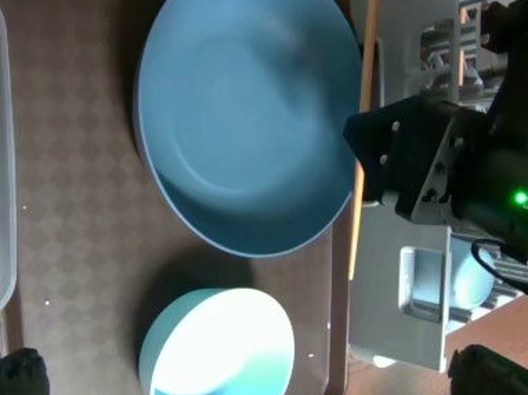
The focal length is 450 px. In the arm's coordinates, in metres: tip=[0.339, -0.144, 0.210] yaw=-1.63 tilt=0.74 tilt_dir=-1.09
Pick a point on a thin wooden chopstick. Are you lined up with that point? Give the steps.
Thin wooden chopstick: pixel (371, 37)
Spot straight below the gripper: (19, 237)
Error right in the image ≈ 0.238 m
Error up in the image ≈ 0.142 m
Image right, in the arm's axes = (cos(yaw), sin(yaw)) = (cos(-1.63), sin(-1.63)) = (-0.059, -0.998)
Image up, in the arm's axes = (-sin(yaw), cos(yaw)) = (0.998, -0.059)
Move = error right × image right + error up × image up = 0.238 × (-0.059, -0.998) + 0.142 × (0.998, -0.059) = (0.128, -0.246) m
New position = tip + move = (0.339, -0.144) + (0.128, -0.246) = (0.467, -0.390) m
Distance to move = √(0.128² + (-0.246)²) = 0.277 m
Lined up (within 0.02 m)? 0.277 ≥ 0.02, so no
